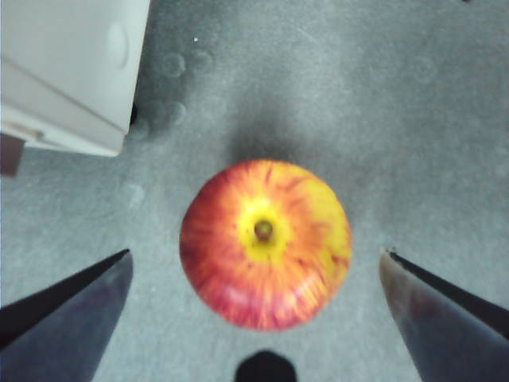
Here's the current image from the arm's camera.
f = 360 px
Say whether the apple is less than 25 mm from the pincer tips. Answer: Yes.
